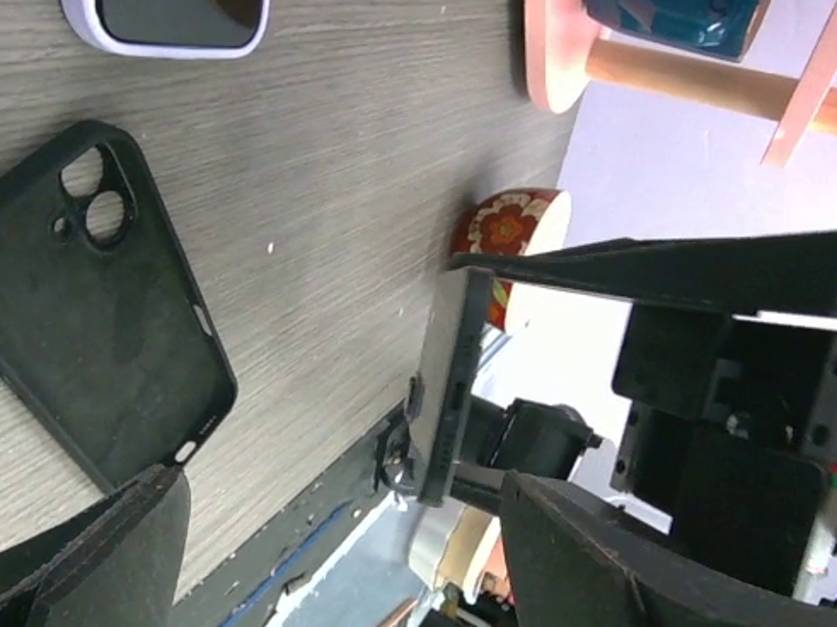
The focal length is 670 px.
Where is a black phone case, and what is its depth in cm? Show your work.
Location: (94, 327)
Edge pixels: (9, 382), (182, 252)
Apparent span = √((182 − 9)² + (382 − 252)²) = 216 px
Real span ≈ 7.7 cm
Depth = focal length × real span / apparent span = 670 × 7.7 / 216 = 23.9 cm
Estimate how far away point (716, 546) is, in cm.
20.4
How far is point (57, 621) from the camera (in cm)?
8.1
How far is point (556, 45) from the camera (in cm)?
45.8
